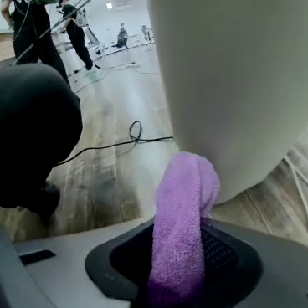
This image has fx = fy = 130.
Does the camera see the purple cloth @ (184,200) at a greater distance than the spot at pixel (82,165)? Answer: No.
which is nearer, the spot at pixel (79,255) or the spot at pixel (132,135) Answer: The spot at pixel (79,255).
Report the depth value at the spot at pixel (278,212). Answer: Roughly 0.193 m.
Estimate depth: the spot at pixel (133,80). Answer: Roughly 1.051 m.
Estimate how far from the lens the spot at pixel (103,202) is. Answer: Roughly 0.334 m.
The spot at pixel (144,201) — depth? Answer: Roughly 0.309 m.
